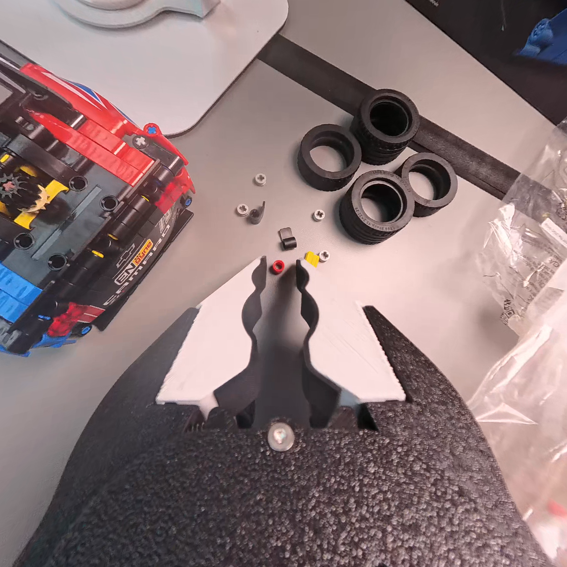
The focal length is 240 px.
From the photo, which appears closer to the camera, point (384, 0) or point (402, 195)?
point (402, 195)

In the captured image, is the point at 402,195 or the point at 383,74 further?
the point at 383,74

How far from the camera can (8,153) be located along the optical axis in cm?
9.7

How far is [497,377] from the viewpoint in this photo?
12.7cm

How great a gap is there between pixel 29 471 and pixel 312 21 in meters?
0.356

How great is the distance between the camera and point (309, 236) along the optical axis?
16.3 cm

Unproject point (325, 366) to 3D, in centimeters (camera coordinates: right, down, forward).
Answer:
(1.3, 2.5, 7.2)

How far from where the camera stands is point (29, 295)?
0.314 ft

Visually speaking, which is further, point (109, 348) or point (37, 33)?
point (37, 33)

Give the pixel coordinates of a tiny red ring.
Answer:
(278, 266)

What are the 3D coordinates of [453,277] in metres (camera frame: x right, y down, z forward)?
(0.120, -0.004, 0.168)

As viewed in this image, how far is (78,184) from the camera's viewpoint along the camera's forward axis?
4.13 inches

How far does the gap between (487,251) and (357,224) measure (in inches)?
3.87

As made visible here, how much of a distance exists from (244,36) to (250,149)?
92 millimetres

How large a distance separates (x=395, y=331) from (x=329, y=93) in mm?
192

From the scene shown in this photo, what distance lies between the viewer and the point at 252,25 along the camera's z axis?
0.596ft

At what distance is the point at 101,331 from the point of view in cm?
14.0

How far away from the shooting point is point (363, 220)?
0.144 metres
